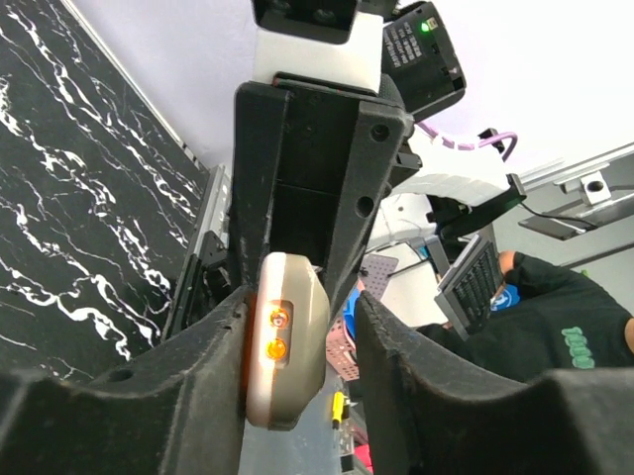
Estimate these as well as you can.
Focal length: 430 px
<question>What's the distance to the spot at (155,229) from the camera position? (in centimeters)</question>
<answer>57.2 cm</answer>
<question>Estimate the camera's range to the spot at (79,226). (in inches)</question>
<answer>17.8 in</answer>
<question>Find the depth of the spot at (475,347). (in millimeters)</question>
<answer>1225 mm</answer>
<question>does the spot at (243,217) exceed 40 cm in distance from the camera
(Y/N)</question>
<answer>N</answer>
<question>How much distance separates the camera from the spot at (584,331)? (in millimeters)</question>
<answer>1168 mm</answer>
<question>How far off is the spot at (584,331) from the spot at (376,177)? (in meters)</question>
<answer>1.239 m</answer>
